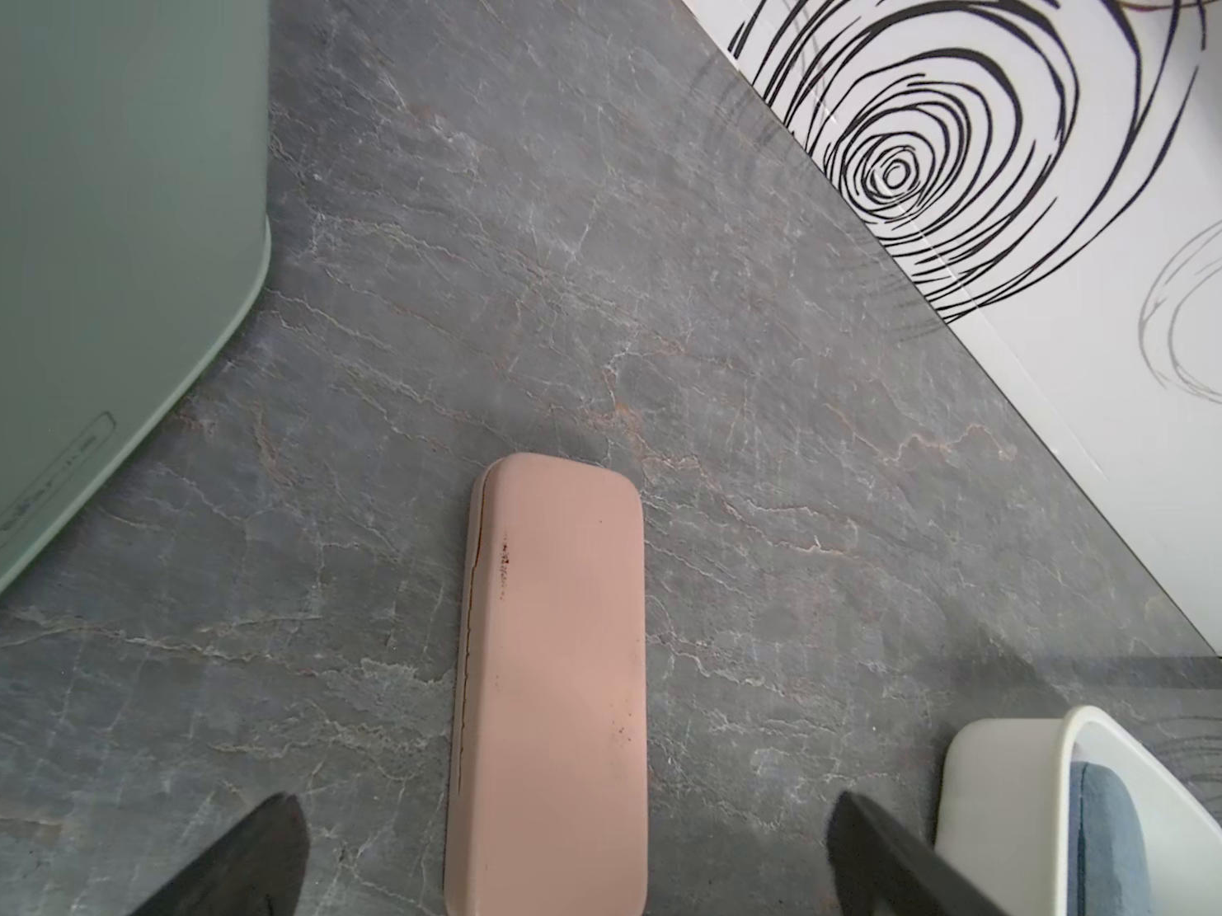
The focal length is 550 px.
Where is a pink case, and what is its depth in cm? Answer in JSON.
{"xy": [545, 839], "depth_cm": 18.9}
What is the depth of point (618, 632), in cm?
21.8
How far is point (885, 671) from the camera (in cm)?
34.4
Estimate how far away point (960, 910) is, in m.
0.067
